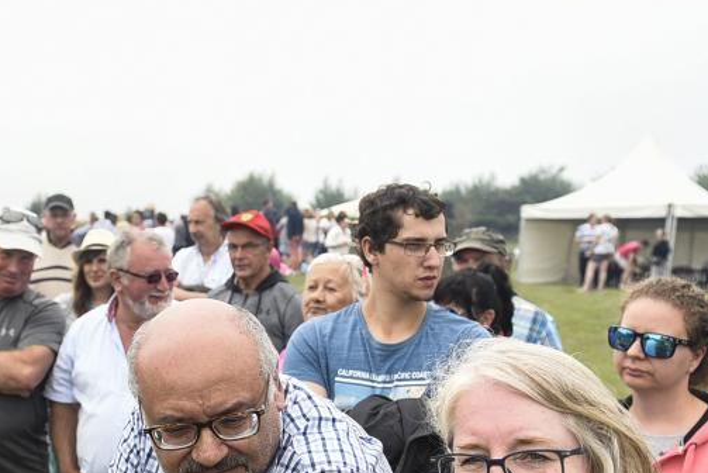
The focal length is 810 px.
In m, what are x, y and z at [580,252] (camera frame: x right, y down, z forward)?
(6.70, 0.58, 25.73)

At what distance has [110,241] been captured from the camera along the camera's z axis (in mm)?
5229

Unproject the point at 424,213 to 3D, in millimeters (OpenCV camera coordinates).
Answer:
(251, -79, 3094)

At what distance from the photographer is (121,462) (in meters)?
1.84

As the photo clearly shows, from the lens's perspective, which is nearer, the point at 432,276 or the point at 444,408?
the point at 444,408

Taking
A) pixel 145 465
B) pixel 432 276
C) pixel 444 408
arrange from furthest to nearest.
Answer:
pixel 432 276 > pixel 145 465 > pixel 444 408

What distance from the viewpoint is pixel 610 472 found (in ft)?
4.68

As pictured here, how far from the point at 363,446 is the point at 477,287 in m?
2.27

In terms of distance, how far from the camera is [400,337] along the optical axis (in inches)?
118

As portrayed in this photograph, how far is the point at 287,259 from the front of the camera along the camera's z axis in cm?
2612

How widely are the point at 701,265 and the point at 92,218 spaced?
18542mm

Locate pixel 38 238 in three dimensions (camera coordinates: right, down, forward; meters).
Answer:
(-1.47, 0.00, 3.62)

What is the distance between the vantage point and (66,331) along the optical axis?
3.61 m

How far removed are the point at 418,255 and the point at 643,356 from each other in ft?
2.69

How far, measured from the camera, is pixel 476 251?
507cm

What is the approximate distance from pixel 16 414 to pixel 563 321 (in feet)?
48.1

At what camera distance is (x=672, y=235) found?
73.3ft

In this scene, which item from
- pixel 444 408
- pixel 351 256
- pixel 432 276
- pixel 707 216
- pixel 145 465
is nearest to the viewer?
pixel 444 408

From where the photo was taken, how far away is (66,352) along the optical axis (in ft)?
11.5

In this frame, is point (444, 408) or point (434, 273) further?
point (434, 273)

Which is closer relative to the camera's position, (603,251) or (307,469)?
(307,469)

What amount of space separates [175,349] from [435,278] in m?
1.54

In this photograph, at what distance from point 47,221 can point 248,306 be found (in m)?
2.97
